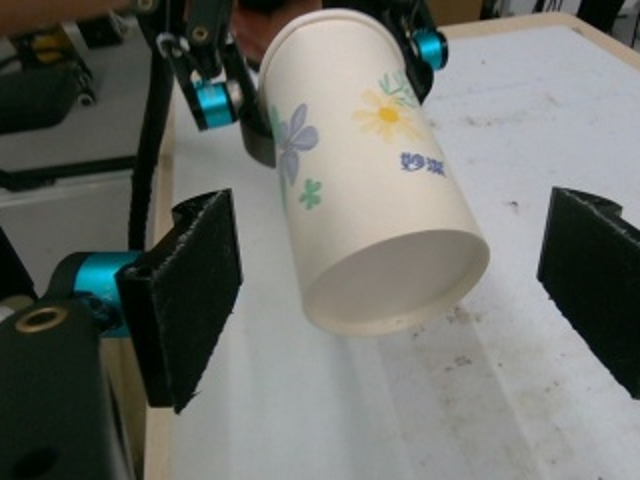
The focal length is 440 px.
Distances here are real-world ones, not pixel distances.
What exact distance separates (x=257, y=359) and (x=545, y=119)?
0.349 meters

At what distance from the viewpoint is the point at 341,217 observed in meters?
0.111

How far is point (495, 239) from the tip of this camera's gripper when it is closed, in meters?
0.221

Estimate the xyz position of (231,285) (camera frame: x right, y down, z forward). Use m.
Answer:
(-0.021, 0.011, 0.105)

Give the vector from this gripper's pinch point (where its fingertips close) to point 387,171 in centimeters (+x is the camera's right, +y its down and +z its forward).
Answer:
(-0.1, -2.4, 0.1)

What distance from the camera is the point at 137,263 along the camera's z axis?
0.077m

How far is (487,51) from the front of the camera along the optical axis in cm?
51.3

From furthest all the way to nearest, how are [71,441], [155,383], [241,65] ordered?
[241,65], [155,383], [71,441]

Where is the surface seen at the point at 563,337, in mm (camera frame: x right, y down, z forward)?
(144, 58, 246)

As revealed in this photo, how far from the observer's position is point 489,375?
23.5 centimetres

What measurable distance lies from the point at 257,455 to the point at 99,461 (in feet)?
0.638

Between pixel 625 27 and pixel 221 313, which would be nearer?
pixel 221 313

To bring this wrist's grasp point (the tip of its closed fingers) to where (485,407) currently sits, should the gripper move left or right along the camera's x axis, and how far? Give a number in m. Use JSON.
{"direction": "right", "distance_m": 0.069}

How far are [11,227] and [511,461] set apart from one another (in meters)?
1.479

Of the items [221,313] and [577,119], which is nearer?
[221,313]

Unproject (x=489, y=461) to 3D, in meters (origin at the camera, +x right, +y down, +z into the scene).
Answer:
(0.083, 0.108, 0.205)

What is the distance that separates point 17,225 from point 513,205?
1.414 m

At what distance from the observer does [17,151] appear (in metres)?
1.581

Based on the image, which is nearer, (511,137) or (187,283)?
(187,283)

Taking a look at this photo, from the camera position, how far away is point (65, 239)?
1.260 metres

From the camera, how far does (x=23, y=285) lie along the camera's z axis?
524 millimetres

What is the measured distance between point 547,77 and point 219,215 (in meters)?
0.486

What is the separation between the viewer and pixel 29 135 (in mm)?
1651

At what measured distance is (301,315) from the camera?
275 mm

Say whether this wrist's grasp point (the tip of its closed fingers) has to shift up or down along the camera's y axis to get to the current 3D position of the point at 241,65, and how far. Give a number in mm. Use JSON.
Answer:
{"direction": "up", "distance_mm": 70}

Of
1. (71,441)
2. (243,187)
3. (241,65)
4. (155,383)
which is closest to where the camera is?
(71,441)

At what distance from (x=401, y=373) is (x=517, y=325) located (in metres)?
0.078
